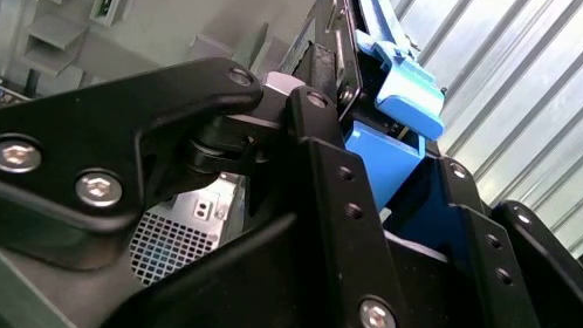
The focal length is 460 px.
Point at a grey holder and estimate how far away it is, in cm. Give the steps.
Pixel: (53, 39)
Endpoints: (41, 72), (59, 17)
Span in pixels = √((59 − 41)² + (72 − 17)²) = 58 px
True span ≈ 4.3 cm
Depth = focal length × true span ÷ span in pixels = 460 × 4.3 ÷ 58 = 34.1 cm
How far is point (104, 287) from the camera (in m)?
0.066
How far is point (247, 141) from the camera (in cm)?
10.6
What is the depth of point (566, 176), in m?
0.454
